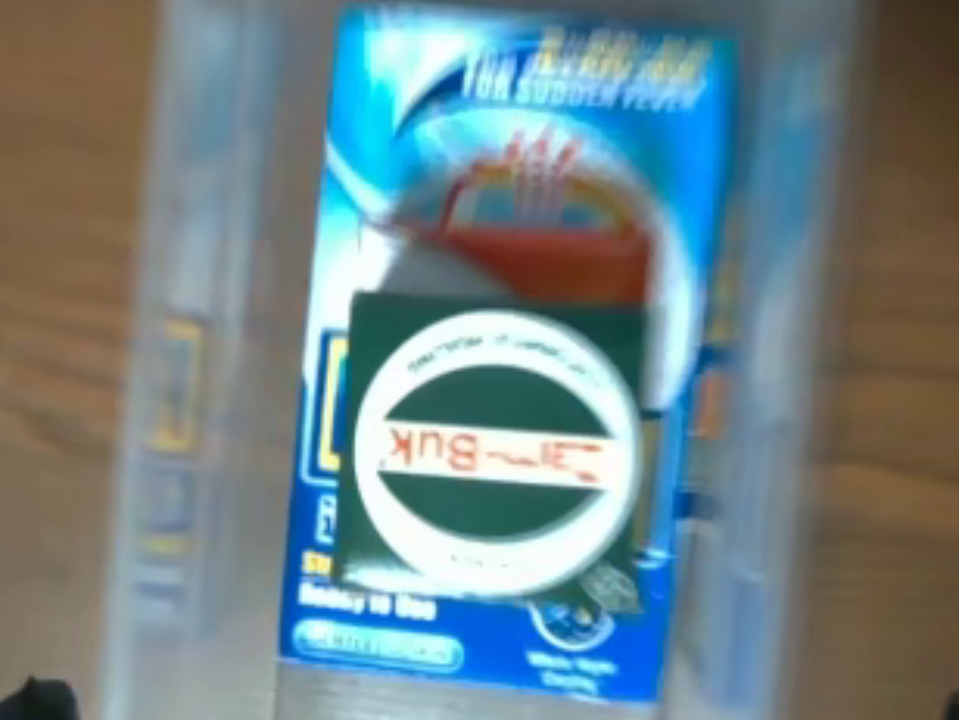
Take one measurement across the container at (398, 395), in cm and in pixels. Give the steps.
Physical size ≈ 20.1 cm
Edges: (131, 370), (803, 434)
Size in pixels = sqrt((803 - 131)^2 + (434 - 370)^2) = 675 px
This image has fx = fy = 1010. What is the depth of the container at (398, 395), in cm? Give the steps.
Depth = focal length * physical size / size in pixels = 1010 * 20.1 / 675 = 30.1 cm
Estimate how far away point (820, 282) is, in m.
0.291
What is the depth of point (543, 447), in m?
0.205
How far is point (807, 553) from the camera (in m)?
0.294
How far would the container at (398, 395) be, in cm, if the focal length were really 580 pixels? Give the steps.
Depth = focal length * physical size / size in pixels = 580 * 20.1 / 675 = 17.3 cm
